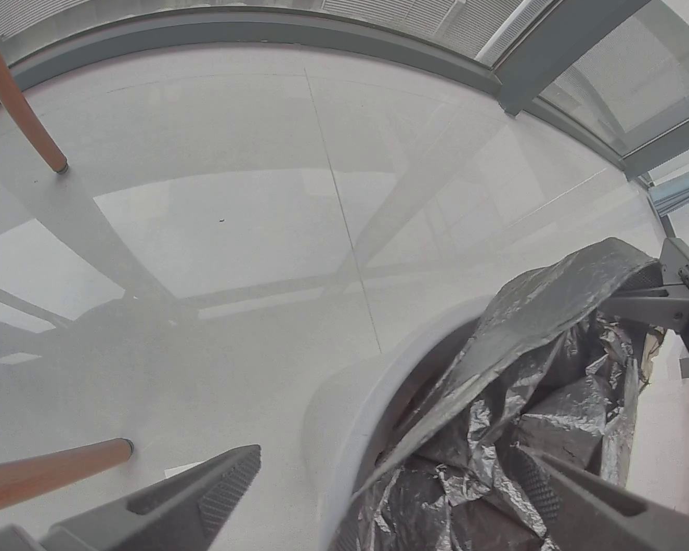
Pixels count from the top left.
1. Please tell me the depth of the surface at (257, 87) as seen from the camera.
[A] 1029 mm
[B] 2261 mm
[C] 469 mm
[C]
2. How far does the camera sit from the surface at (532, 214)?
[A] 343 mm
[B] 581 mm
[B]
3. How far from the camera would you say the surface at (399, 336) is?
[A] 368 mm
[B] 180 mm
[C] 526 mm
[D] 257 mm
[A]
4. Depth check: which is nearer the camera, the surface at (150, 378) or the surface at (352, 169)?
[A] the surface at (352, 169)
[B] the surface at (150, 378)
[B]
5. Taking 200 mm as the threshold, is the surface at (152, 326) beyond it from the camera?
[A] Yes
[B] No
[A]
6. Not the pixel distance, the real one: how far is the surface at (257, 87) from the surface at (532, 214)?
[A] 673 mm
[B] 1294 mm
[A]
